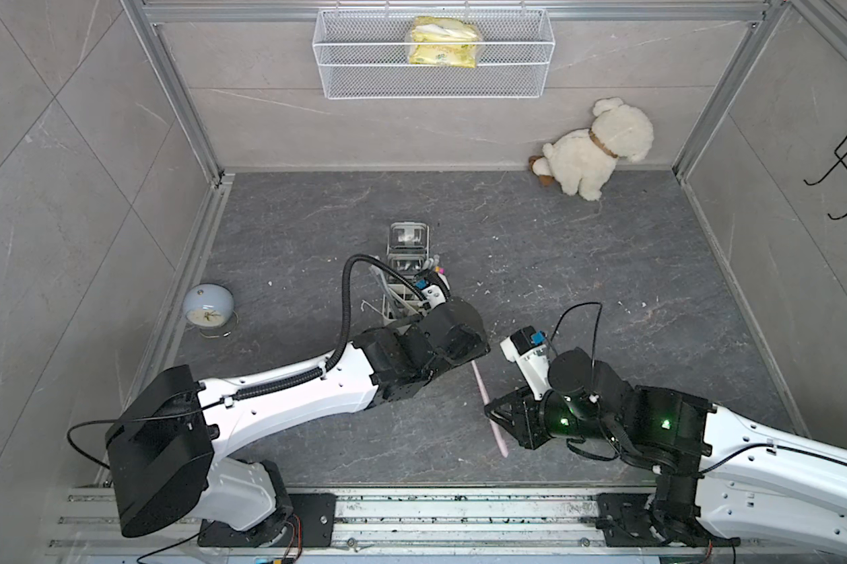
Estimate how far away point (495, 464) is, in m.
0.81
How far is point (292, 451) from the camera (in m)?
0.82
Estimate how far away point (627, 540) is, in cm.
73.2
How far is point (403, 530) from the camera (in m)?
0.75
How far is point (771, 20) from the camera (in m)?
0.93
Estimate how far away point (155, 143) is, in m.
1.05
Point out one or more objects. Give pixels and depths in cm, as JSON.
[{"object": "white plush dog toy", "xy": [582, 162], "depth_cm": 111.6}, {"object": "yellow wipes packet", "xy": [436, 40], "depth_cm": 89.5}, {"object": "white wire mesh basket", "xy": [388, 53], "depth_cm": 91.8}]
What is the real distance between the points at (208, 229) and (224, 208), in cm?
6.1
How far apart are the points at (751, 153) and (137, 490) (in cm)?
117.3
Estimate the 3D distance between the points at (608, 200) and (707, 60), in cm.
35.8
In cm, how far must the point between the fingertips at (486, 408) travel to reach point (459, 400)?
15.6
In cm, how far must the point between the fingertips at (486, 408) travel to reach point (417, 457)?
17.6
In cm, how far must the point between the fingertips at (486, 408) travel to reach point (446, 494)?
18.0
